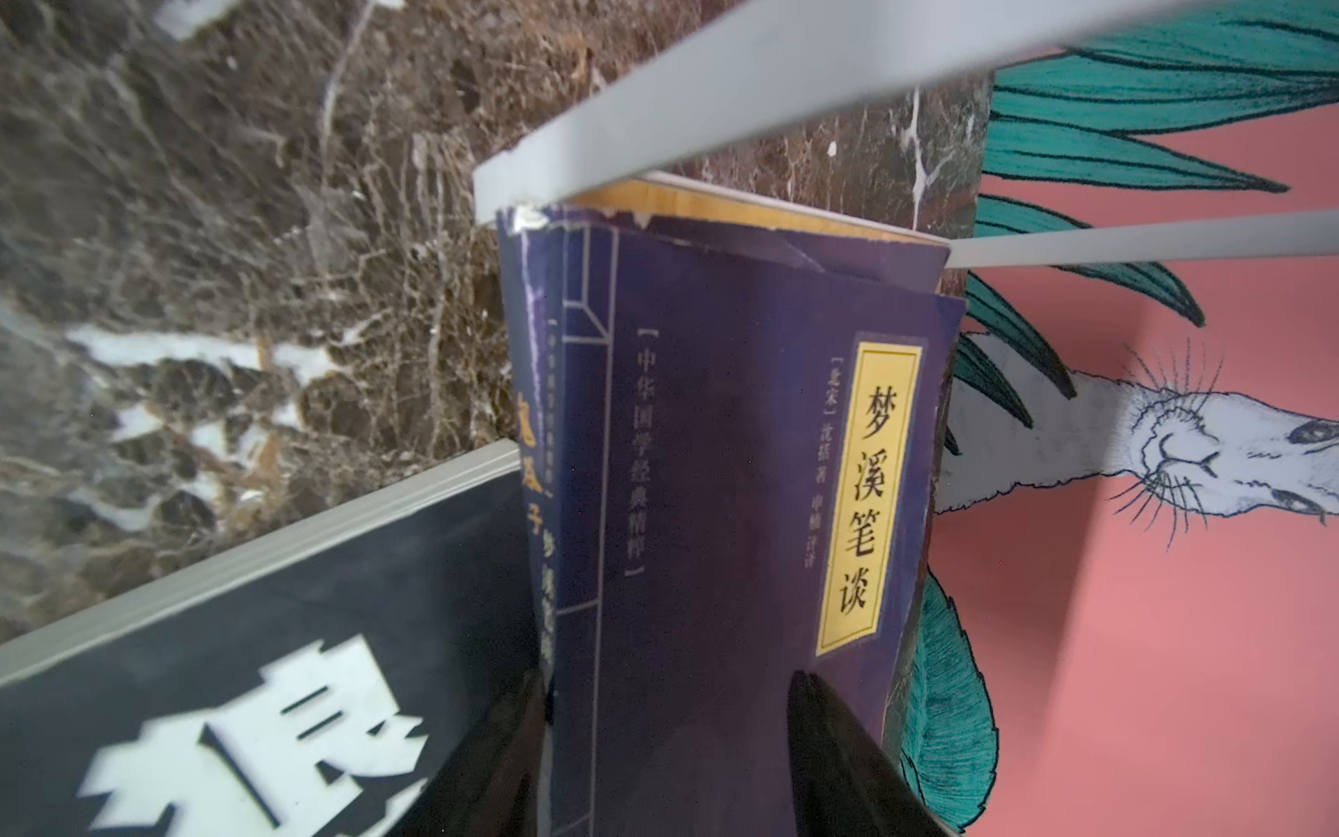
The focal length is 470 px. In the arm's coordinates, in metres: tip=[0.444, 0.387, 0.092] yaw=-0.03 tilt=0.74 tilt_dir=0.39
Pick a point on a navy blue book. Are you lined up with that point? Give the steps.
Navy blue book: at (732, 358)
Spot straight below the gripper: (628, 677)
Offset right in the image ≈ 0.025 m
Offset up in the image ≈ 0.063 m
Image right, in the arm's axes = (cos(yaw), sin(yaw)) = (cos(-0.03), sin(-0.03)) = (1.000, -0.030)
Image up, in the arm's axes = (-sin(yaw), cos(yaw)) = (0.030, 1.000)
Move = offset right × image right + offset up × image up = 0.025 × (1.000, -0.030) + 0.063 × (0.030, 1.000) = (0.027, 0.062) m
New position = tip + move = (0.444, 0.387) + (0.027, 0.062) = (0.471, 0.449) m
Length of the move = √(0.027² + 0.062²) = 0.068 m
Lined up (within 0.02 m)? 0.068 ≥ 0.02, so no
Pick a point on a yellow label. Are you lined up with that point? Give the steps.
Yellow label: at (886, 367)
Spot straight below the gripper: (628, 677)
Offset right in the image ≈ 0.083 m
Offset up in the image ≈ 0.059 m
Image right, in the arm's axes = (cos(yaw), sin(yaw)) = (cos(-0.03), sin(-0.03)) = (1.000, -0.030)
Image up, in the arm's axes = (-sin(yaw), cos(yaw)) = (0.030, 1.000)
Move = offset right × image right + offset up × image up = 0.083 × (1.000, -0.030) + 0.059 × (0.030, 1.000) = (0.085, 0.057) m
New position = tip + move = (0.444, 0.387) + (0.085, 0.057) = (0.529, 0.444) m
Length of the move = √(0.085² + 0.057²) = 0.102 m
Lined up (within 0.02 m)? 0.102 ≥ 0.02, so no
